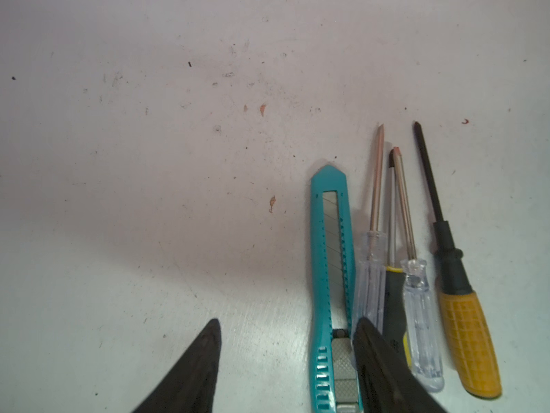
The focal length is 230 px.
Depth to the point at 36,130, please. 17.7 centimeters
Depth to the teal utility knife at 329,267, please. 14.9 centimeters
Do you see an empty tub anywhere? no
